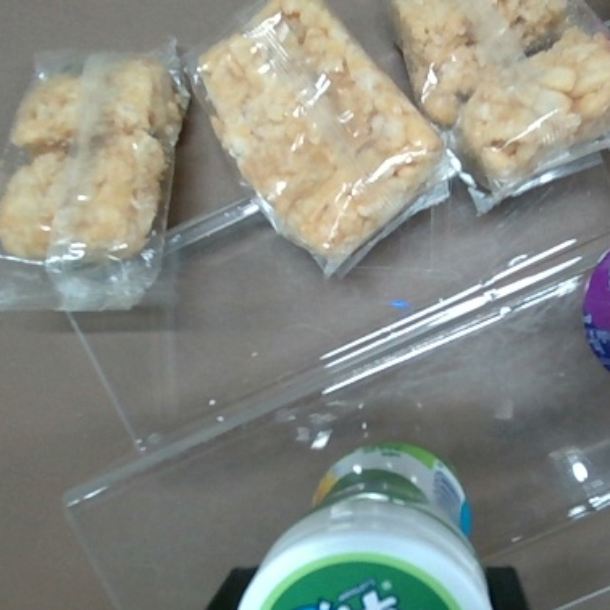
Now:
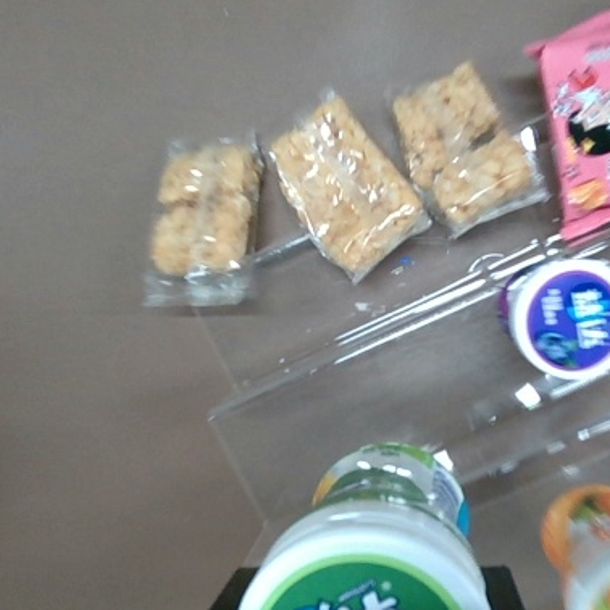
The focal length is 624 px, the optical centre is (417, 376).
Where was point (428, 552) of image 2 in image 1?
moved
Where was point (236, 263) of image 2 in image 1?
[130, 242]
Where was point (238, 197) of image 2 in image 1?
[139, 137]
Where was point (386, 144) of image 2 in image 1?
[382, 64]
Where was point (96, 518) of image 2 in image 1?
out of view
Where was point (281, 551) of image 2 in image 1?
moved
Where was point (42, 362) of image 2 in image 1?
out of view
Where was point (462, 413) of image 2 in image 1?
[496, 485]
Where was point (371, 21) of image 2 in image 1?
out of view
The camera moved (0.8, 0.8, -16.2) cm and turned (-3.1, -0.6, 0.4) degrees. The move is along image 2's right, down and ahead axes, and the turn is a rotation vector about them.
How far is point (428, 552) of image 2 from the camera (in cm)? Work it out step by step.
Same point in image 1: it moved, so can't triangulate
Depth by eye: about 12.2 cm
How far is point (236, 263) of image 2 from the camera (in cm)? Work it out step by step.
Same point in image 1: (130, 242)
Lens distortion: small
Without the rotation = (130, 242) rotated by (3.1, 0.6, -0.4) degrees = (133, 209)
Disparity in x = 133 - 236 = -103 px
Pixels from centre = 133 - 417 = -284 px
Depth = (focal length * move right - pixels from centre * move ahead) / disparity = (624 * 0.8 - (-284) * (-16.2)) / (-103) = (499.2 - 4600.8) / (-103) = -4101.6 / (-103) = 39.8 cm
